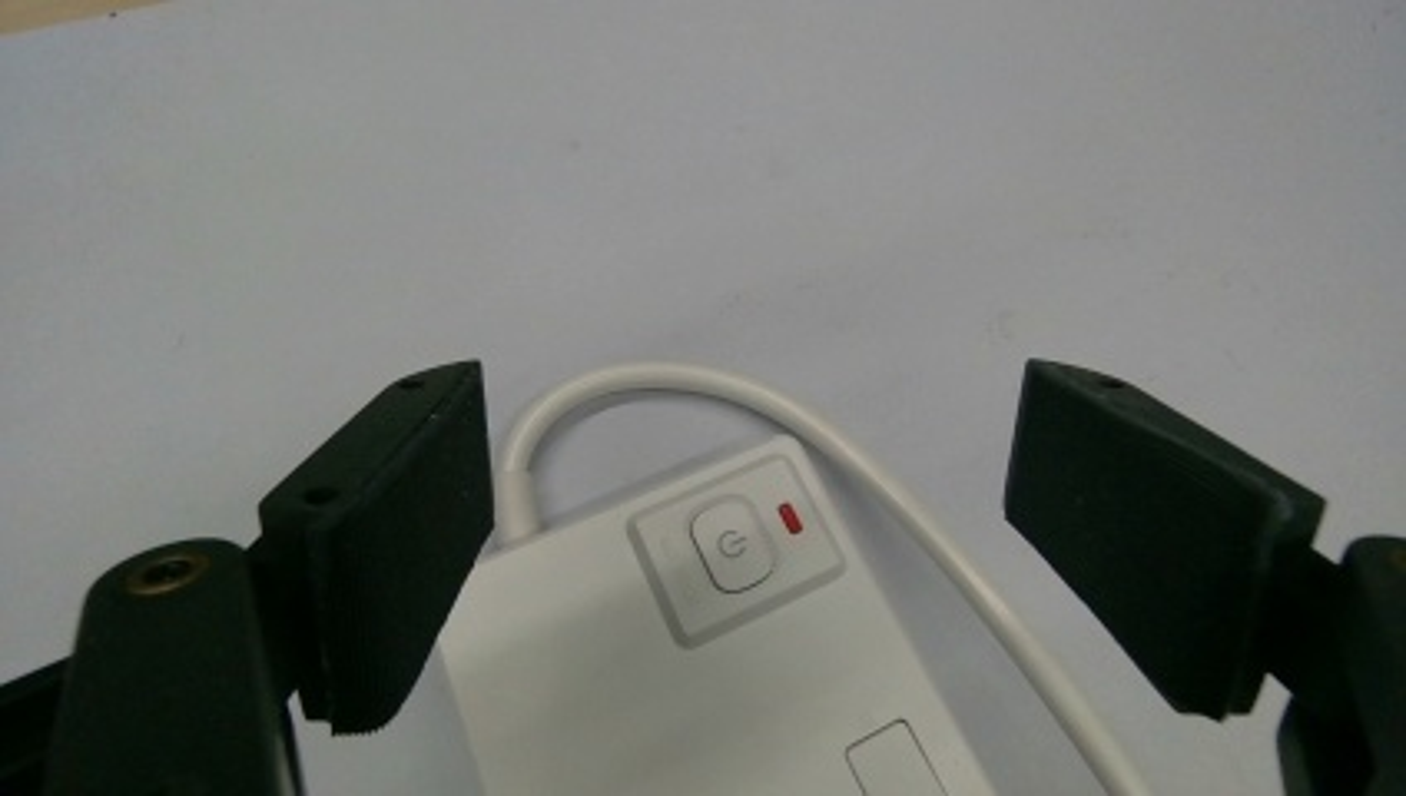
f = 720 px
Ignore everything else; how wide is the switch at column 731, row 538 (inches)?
0.5 in
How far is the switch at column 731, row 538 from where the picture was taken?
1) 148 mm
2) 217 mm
1) 148 mm
